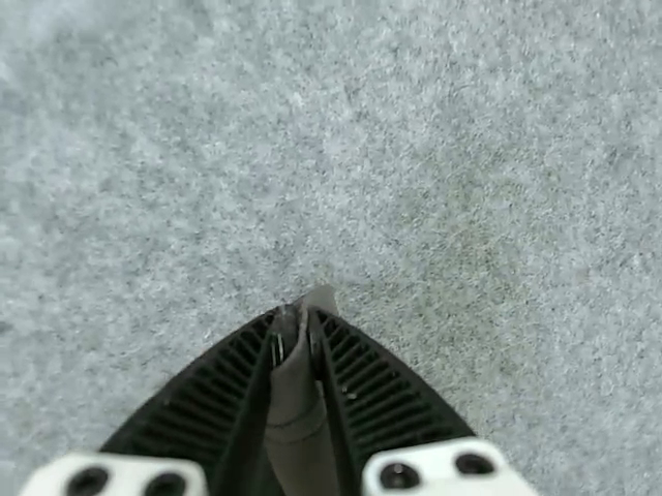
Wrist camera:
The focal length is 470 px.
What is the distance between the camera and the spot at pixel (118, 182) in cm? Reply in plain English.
It's about 15.7 centimeters away.

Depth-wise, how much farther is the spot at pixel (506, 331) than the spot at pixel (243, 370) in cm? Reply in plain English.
I'd say 10.5 centimeters.

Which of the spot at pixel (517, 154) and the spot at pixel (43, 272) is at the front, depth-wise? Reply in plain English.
The closer one is the spot at pixel (43, 272).

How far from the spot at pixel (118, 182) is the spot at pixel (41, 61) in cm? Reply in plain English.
Around 4.2 centimeters.

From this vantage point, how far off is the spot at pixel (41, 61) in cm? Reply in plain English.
Looks like 14.5 centimeters.

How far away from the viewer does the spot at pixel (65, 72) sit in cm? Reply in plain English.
The depth is 14.8 centimeters.

